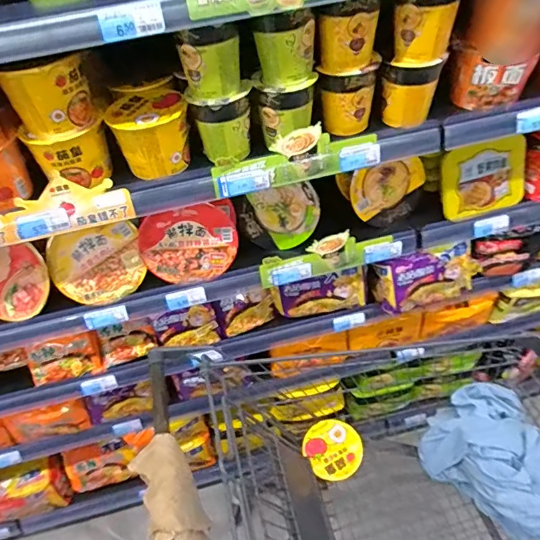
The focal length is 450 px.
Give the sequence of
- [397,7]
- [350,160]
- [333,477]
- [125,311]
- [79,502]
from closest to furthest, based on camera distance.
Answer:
1. [397,7]
2. [350,160]
3. [125,311]
4. [333,477]
5. [79,502]

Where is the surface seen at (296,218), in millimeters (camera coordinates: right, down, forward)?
(53, -110, 942)

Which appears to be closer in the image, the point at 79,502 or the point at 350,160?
the point at 350,160

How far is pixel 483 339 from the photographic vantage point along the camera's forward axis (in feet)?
4.552

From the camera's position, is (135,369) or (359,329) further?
(359,329)

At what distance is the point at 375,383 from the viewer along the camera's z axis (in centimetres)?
137.5

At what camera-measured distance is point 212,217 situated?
0.843m

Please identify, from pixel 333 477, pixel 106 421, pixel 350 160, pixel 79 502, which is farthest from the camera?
pixel 79 502

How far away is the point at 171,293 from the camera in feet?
2.980

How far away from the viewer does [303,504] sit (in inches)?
40.82

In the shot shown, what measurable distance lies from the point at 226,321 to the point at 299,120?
504 mm

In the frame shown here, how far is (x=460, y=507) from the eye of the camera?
104.2cm

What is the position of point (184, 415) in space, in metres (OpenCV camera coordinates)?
(-0.238, 0.397, 1.235)

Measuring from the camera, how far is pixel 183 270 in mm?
892

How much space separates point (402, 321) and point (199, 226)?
64.9cm

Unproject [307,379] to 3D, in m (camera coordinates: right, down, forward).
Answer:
(0.100, 0.301, 1.266)

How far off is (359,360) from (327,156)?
682 millimetres

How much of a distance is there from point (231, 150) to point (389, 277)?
492 mm

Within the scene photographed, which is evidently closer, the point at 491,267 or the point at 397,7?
the point at 397,7

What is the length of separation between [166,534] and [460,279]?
812 millimetres

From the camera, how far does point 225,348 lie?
1077 mm

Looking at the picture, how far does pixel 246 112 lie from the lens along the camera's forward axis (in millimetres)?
707

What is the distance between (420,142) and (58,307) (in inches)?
29.65
